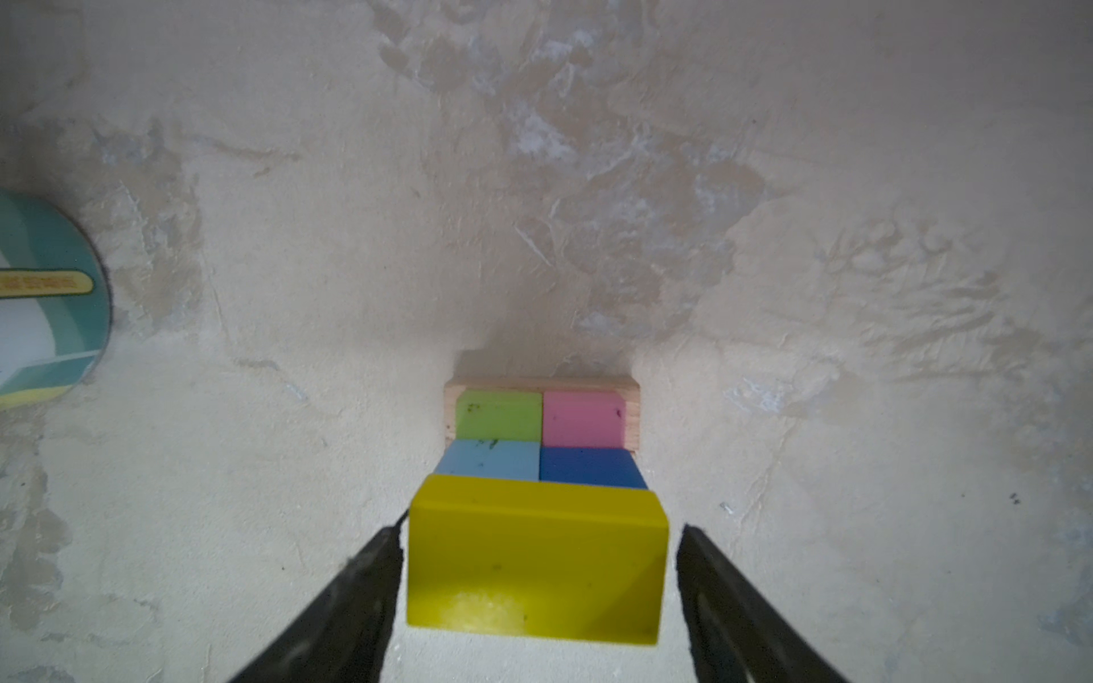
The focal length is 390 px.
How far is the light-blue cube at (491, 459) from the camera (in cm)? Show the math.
True size ≈ 2.9 cm
Edges: (443, 456), (539, 462)
Size in the image = √((539 − 443)² + (462 − 456)²) = 96 px
Depth = focal length × true size / size in the image = 390 × 2.9 / 96 = 11.8 cm
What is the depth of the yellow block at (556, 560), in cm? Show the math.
True size ≈ 6.0 cm
Edges: (408, 550), (665, 568)
Size in the image = √((665 − 408)² + (568 − 550)²) = 258 px
Depth = focal length × true size / size in the image = 390 × 6.0 / 258 = 9.1 cm
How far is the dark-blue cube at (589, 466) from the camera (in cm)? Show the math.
True size ≈ 3.0 cm
Edges: (539, 463), (638, 469)
Size in the image = √((638 − 539)² + (469 − 463)²) = 99 px
Depth = focal length × true size / size in the image = 390 × 3.0 / 99 = 11.8 cm
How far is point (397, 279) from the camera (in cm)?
15.7
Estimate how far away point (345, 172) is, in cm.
15.3
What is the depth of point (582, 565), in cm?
8.9
